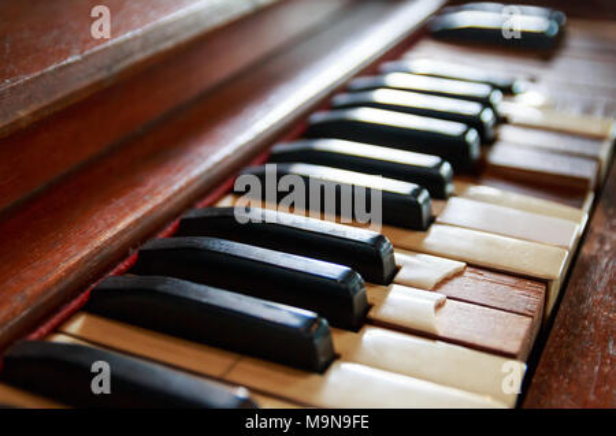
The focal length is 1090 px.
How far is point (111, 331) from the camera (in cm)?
36.5
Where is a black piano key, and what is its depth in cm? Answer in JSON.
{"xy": [216, 317], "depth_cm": 35.4}
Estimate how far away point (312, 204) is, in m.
0.442
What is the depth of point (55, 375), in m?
0.334
